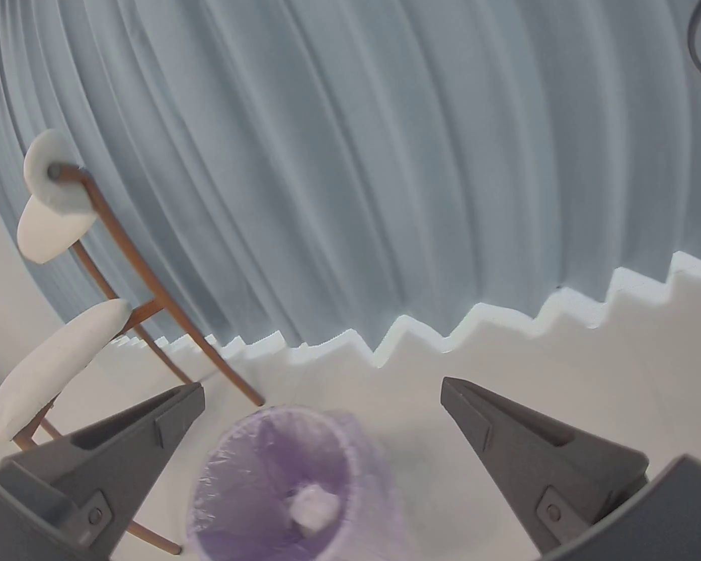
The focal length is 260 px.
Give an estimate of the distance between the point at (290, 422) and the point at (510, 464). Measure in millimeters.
324
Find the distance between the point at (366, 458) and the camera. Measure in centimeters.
25.4
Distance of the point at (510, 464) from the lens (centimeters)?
6.3
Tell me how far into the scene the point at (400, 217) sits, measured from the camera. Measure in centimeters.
50.3
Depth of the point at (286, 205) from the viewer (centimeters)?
57.9
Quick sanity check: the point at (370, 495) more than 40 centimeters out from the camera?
No.
